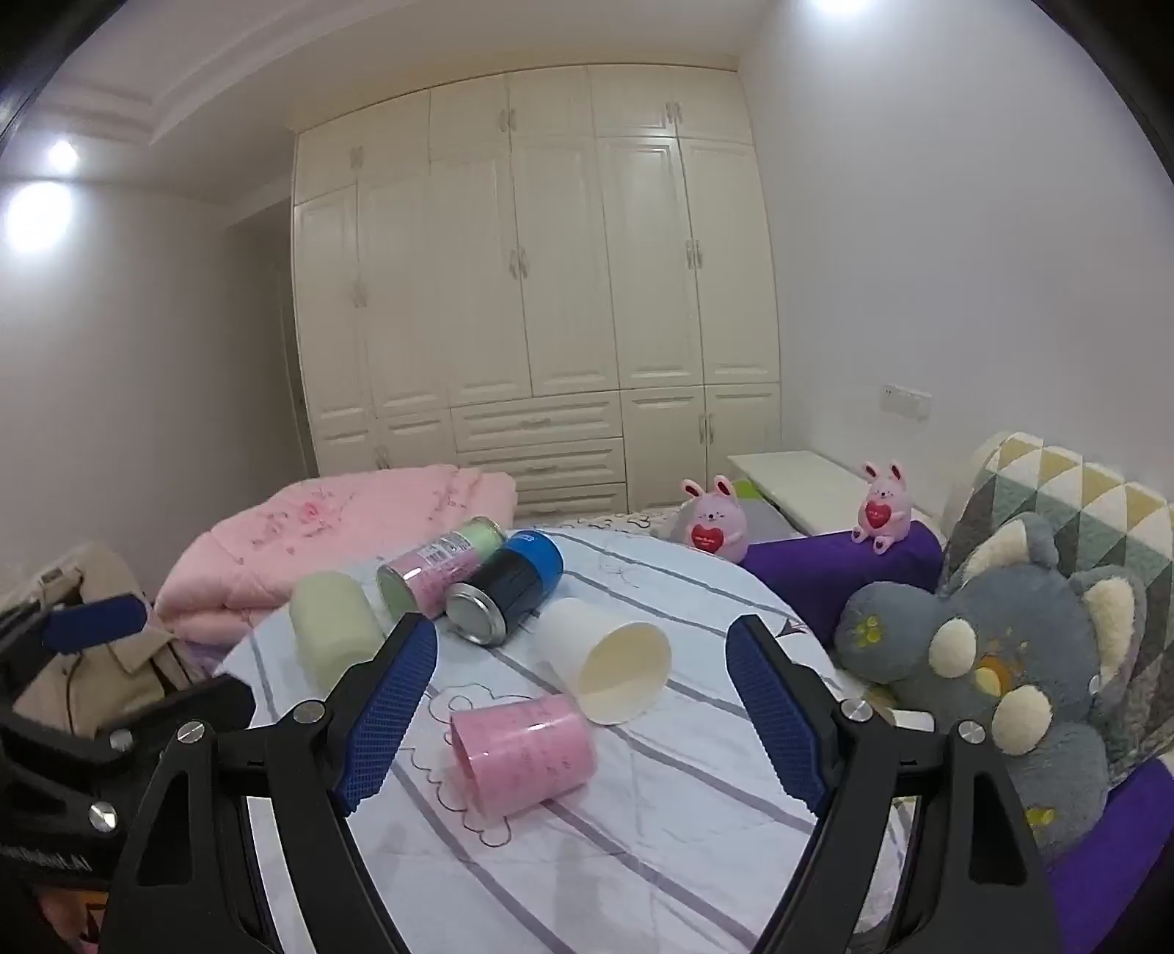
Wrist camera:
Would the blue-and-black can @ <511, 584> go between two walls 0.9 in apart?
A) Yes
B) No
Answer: B) No
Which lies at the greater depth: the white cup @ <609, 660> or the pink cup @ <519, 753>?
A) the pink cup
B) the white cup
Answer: B) the white cup
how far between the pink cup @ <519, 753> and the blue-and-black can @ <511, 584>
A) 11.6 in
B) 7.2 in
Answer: B) 7.2 in
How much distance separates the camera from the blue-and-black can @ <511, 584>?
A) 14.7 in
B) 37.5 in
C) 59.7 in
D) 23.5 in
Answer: A) 14.7 in
